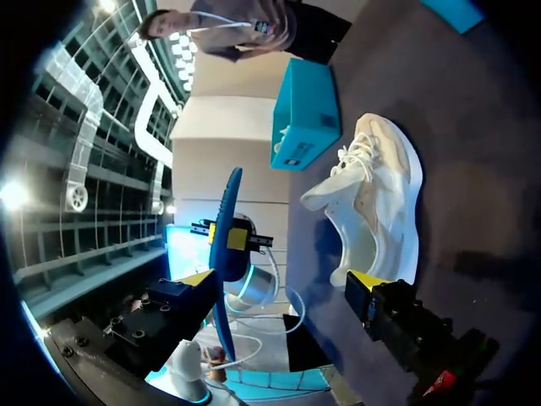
Which has the larger depth value, the spot at 358,330 or the spot at 178,140?
Answer: The spot at 178,140
Need depth of the spot at 254,208 from the camera. Don't use digits.
Answer: One thousand nine hundred ninety-eight millimetres
Depth of the spot at 229,111 minus depth of the spot at 417,141? Don't use digits.
Answer: One thousand five hundred sixty-eight millimetres
Compute the depth of the spot at 349,338 in camera coordinates. Don't use digits.
Answer: Three hundred fifteen millimetres
How far off is the spot at 336,249 from whoever took this picture? Don't use digits.
Answer: Four hundred forty-four millimetres
